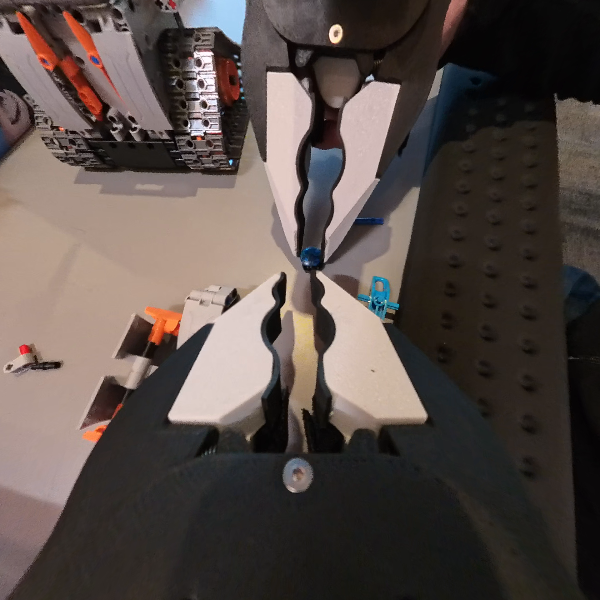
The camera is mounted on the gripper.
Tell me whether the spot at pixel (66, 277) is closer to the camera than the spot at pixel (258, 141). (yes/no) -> no
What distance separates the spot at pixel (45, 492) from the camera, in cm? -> approx. 15.0 cm
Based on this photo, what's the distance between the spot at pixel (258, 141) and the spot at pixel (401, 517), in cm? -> approx. 16.7 cm
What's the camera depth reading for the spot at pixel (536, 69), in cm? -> approx. 20.7 cm
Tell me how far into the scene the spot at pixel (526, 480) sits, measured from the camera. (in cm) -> approx. 12.5 cm
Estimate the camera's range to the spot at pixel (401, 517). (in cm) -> approx. 4.4 cm
